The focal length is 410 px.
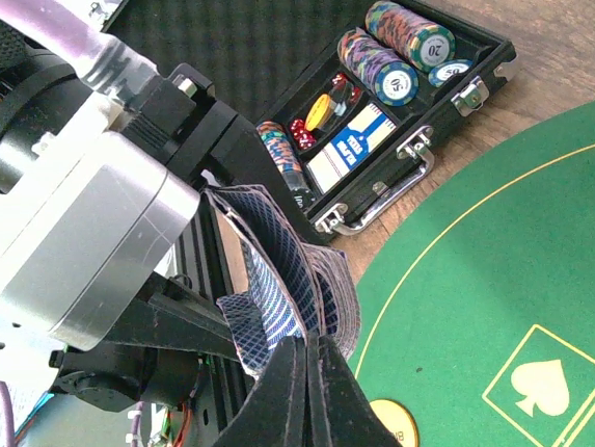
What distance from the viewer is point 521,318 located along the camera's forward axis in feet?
0.824

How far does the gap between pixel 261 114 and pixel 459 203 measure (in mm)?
295

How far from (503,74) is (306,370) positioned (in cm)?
31.9

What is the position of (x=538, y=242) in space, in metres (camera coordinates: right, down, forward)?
(0.158, 0.013, 0.263)

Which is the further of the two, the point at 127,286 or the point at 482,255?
the point at 482,255

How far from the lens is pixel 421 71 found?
0.370 metres

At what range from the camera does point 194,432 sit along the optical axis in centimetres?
39.2

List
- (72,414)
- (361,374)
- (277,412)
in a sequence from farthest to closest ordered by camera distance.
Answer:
(72,414) > (361,374) > (277,412)

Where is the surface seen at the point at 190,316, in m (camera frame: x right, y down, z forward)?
(-0.039, 0.034, 0.148)

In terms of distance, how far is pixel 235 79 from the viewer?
0.496 meters

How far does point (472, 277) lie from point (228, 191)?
8.41 inches

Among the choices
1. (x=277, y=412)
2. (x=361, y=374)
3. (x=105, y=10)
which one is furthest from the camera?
(x=105, y=10)

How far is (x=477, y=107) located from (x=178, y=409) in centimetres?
39.8

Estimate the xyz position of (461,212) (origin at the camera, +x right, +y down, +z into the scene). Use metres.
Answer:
(0.126, -0.009, 0.310)

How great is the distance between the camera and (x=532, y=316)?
248 millimetres

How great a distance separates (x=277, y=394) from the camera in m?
0.066

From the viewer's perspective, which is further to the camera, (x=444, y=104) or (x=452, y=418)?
(x=444, y=104)

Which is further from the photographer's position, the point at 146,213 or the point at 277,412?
the point at 146,213

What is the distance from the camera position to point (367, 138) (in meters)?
0.375

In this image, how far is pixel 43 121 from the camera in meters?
0.139

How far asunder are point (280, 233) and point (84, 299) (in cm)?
5.8

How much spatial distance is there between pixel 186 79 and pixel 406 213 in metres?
0.247

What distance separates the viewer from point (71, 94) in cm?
14.6
